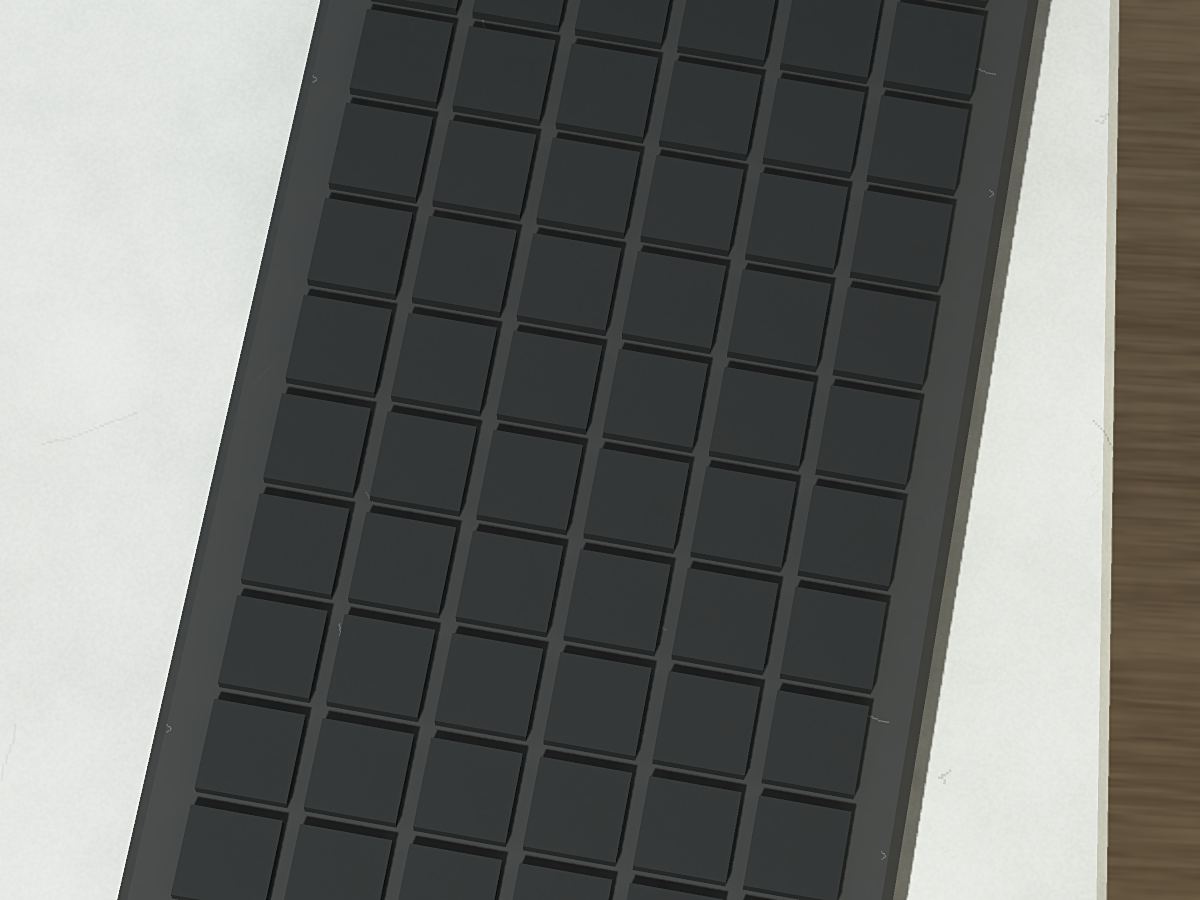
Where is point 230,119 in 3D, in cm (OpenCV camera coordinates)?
(-6.8, -6.1, 77.3)

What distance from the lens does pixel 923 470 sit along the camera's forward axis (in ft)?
2.41

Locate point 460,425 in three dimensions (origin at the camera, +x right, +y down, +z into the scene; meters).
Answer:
(-0.025, -0.004, 0.735)

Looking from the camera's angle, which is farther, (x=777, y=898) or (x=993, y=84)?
(x=993, y=84)

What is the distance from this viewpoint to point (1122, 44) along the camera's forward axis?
1713 millimetres

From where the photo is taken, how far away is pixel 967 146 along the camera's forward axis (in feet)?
2.48

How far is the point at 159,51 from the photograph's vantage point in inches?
30.62

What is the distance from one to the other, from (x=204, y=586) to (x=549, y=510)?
6.2cm

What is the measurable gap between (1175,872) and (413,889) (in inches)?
36.56

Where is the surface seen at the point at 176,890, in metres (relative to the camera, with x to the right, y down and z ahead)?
(-0.072, 0.075, 0.707)

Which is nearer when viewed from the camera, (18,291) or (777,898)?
(777,898)

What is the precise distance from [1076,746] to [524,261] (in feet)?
0.43

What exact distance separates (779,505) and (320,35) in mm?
123

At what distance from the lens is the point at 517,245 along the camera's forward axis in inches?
29.52

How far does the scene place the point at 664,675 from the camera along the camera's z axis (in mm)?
723

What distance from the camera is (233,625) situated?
2.371ft

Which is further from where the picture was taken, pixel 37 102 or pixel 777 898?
pixel 37 102

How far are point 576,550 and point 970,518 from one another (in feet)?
0.24

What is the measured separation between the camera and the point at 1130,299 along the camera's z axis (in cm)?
167.6

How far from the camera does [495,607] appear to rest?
2.375 ft

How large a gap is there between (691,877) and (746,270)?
11.1 cm
